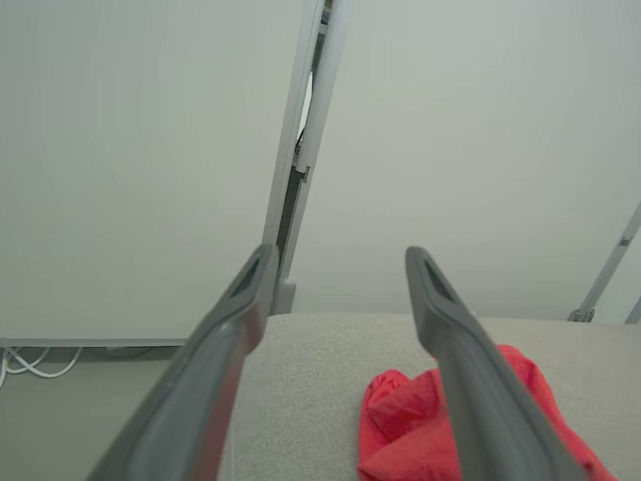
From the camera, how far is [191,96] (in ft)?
1.812

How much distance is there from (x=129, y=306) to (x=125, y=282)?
5.5cm

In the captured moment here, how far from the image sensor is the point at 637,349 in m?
0.538

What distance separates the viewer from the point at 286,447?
0.270m

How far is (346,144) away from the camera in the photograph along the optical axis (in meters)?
0.650

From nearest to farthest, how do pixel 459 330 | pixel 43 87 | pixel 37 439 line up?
pixel 459 330 → pixel 43 87 → pixel 37 439

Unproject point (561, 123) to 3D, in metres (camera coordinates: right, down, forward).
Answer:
(0.598, -0.291, 0.753)

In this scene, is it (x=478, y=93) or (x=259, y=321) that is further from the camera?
(x=478, y=93)

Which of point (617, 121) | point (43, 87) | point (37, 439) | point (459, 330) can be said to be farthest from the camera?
point (617, 121)

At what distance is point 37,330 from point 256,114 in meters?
0.595

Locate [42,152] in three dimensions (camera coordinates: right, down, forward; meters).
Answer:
(-0.442, -0.140, 0.533)

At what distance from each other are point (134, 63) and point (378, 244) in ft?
1.885

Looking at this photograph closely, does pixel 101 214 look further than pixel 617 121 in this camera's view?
No

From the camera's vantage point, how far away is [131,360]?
30.02 inches

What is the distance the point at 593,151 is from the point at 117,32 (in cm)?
110.0

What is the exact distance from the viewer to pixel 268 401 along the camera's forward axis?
31.5cm

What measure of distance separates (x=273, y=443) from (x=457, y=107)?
27.06 inches

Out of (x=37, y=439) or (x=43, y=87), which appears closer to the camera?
(x=43, y=87)

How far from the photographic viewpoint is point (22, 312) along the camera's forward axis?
629 millimetres

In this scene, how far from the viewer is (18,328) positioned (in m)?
0.642

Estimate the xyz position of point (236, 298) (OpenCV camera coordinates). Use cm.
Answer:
(-2.1, 1.5, 8.5)

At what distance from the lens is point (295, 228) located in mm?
702

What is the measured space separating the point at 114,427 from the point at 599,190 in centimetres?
133.1
